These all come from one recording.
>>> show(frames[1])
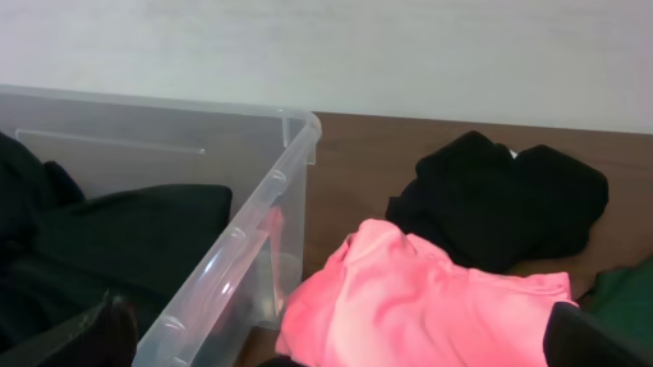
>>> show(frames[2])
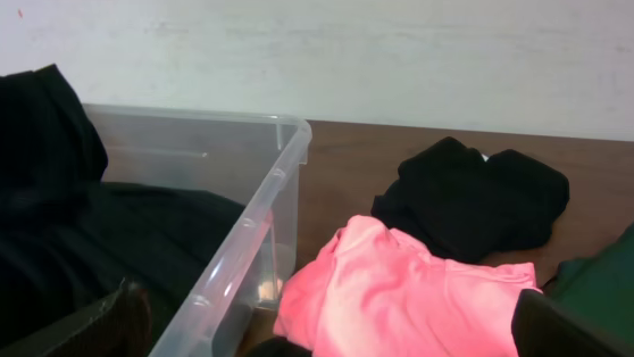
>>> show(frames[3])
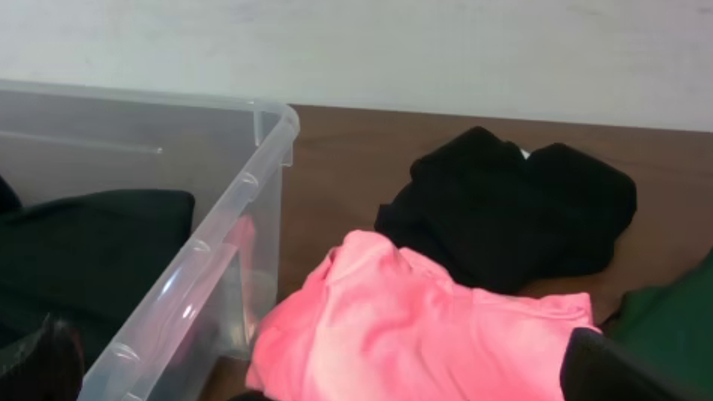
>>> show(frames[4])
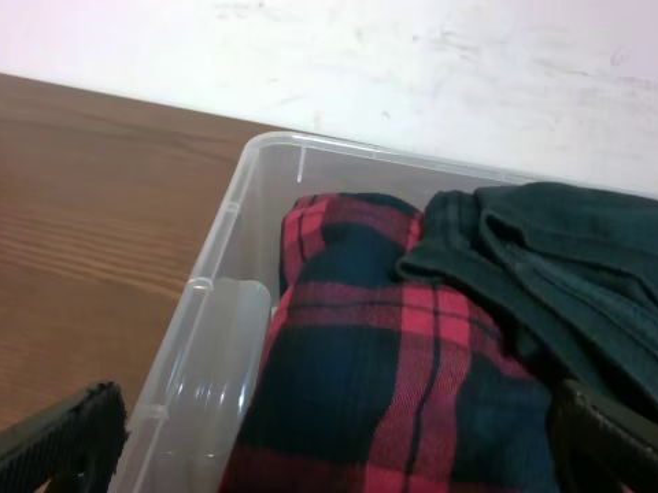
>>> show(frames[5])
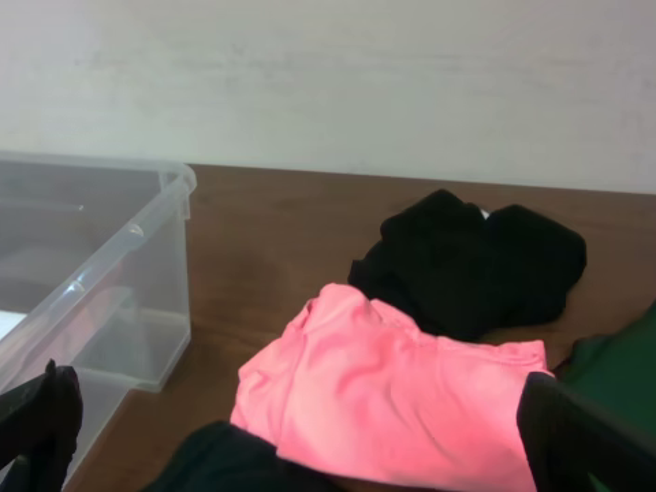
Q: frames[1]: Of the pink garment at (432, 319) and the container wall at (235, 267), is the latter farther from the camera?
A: no
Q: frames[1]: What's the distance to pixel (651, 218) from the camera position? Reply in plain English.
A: It's about 0.380 metres away.
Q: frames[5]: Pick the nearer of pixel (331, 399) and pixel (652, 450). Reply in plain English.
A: Pixel (652, 450), I think.
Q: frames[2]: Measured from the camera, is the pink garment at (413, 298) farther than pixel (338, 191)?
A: no
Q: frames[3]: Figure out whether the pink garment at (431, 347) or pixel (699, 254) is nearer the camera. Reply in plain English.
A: I'd say the pink garment at (431, 347).
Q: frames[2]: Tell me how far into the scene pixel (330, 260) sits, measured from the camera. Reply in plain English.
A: It's about 0.284 metres away.
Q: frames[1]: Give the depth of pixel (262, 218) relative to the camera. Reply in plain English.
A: The camera is 0.212 metres from pixel (262, 218).
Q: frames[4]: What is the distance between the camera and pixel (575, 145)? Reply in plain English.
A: Approximately 0.582 metres.
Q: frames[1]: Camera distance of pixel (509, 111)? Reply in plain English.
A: 0.564 metres or so.
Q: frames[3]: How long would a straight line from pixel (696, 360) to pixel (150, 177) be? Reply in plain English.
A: Around 0.319 metres, point to point.
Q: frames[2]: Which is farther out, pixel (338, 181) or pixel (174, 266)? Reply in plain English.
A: Probably pixel (338, 181).
